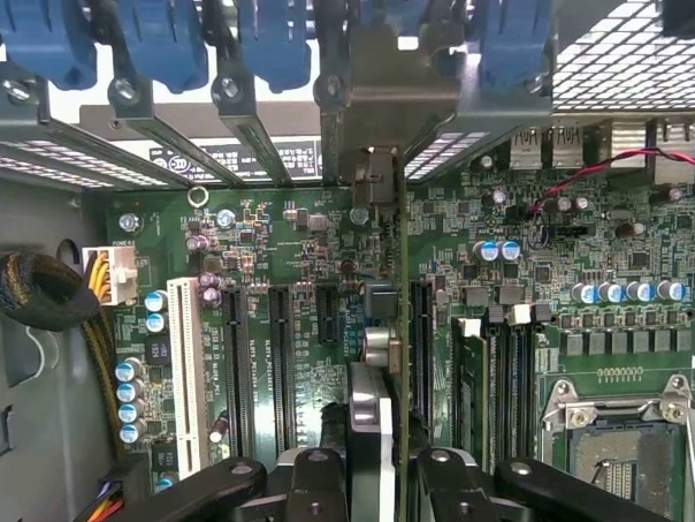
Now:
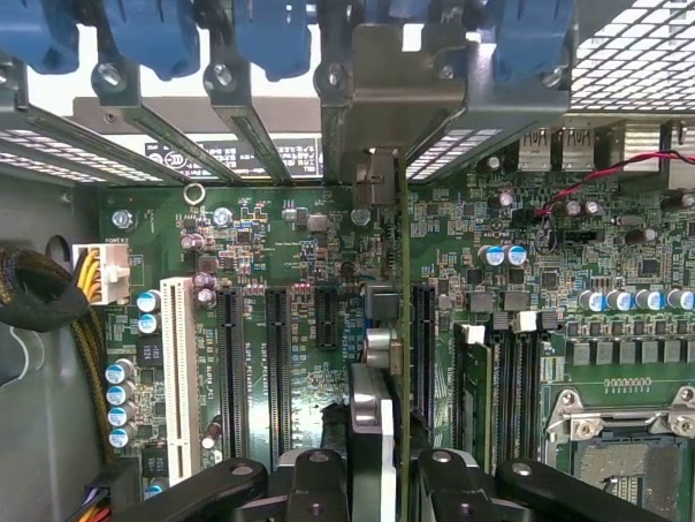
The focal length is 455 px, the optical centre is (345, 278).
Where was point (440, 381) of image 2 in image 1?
[438, 374]
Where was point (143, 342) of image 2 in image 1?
[151, 341]
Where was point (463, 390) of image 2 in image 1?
[461, 381]
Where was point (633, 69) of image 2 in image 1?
[615, 72]
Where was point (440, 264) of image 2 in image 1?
[436, 260]
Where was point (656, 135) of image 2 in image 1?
[642, 132]
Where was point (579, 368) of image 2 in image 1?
[572, 358]
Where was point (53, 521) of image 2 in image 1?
[69, 513]
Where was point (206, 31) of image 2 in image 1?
[213, 48]
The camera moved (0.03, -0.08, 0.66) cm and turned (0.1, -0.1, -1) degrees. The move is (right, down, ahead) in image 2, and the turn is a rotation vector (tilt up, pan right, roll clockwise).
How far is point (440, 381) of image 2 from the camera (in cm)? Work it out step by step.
Match in image 1: (438, 374)
Lens distortion: small
Corrected for the turn = (438, 374) rotated by (-0.1, 0.1, 1) degrees = (437, 376)
Parallax in y = 376 - 381 = -5 px, too small to triangulate
Depth by eye: about 19.7 cm
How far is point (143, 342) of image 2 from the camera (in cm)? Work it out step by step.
Match in image 1: (151, 341)
Lens distortion: small
Corrected for the turn = (151, 341) rotated by (-0.1, 0.1, 1) degrees = (151, 338)
Parallax in x = 151 - 143 = 8 px, too small to triangulate
Depth by eye: about 18.7 cm
